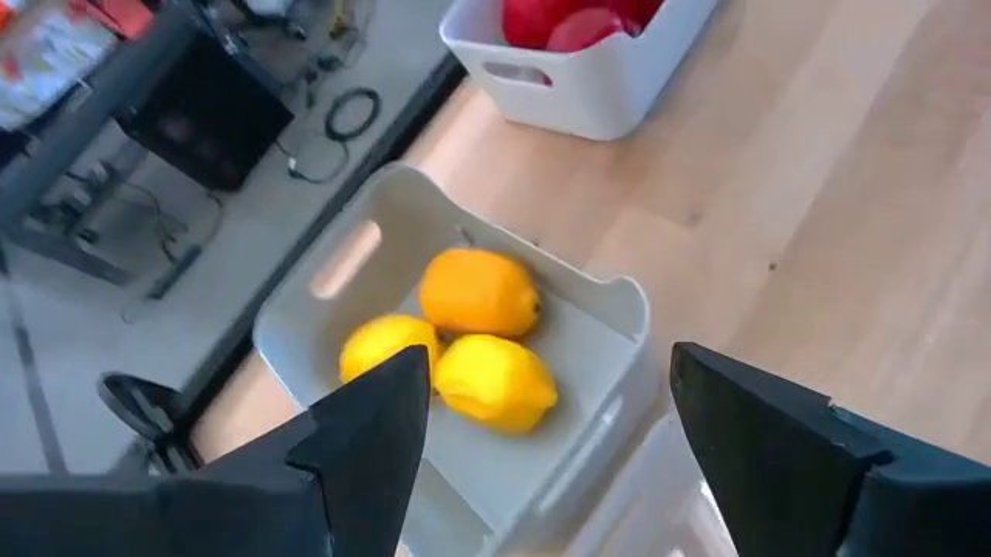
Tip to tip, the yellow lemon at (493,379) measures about 6 centimeters.
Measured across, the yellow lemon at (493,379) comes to 4 centimeters.
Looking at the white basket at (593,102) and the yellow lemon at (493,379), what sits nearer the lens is the yellow lemon.
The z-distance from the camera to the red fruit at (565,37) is 31 centimeters.
